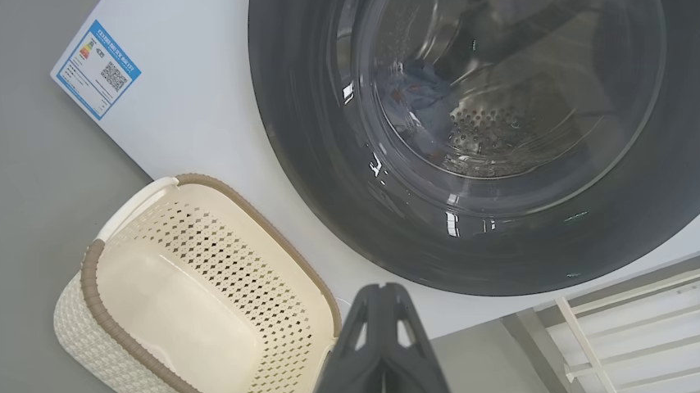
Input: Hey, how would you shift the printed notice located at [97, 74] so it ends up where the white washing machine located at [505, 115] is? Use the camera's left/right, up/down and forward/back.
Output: 46.4cm to the right, then 5.8cm down, then 2.6cm back
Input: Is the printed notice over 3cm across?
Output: yes
